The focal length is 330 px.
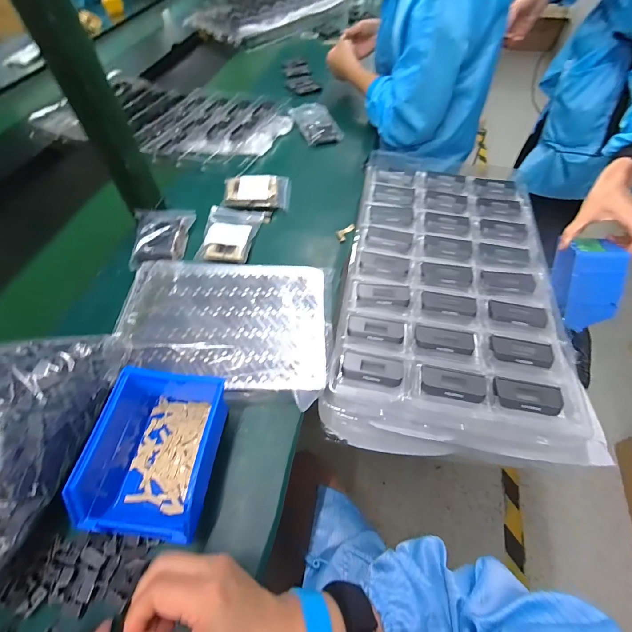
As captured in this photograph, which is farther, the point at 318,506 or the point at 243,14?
the point at 243,14

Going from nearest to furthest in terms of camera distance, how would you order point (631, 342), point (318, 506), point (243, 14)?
point (318, 506) < point (243, 14) < point (631, 342)

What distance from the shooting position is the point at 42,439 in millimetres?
297

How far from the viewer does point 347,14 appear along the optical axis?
48.98 inches

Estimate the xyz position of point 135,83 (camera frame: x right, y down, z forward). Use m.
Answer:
(-0.481, -0.619, 0.892)

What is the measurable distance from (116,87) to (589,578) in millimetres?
1795

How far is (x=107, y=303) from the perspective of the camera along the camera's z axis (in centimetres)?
48.1

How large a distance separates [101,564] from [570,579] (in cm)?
116.7

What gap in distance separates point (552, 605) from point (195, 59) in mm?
1382

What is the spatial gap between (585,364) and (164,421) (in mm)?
687

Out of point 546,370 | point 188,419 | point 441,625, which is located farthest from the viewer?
point 546,370

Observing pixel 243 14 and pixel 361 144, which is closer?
pixel 361 144

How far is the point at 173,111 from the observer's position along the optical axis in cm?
78.7

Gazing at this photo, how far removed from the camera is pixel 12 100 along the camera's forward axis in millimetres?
832

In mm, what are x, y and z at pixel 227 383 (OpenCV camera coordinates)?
(-103, 79, 390)

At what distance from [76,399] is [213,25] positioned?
4.371 ft

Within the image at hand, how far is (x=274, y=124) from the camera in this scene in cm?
74.2

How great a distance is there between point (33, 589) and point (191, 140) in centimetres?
74.2

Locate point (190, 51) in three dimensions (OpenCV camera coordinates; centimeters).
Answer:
(-39.4, -83.0, 105.2)

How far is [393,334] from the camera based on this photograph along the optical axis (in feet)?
1.470

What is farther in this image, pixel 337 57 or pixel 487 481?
pixel 487 481

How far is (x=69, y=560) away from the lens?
0.301 meters

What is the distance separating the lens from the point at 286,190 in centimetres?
62.4
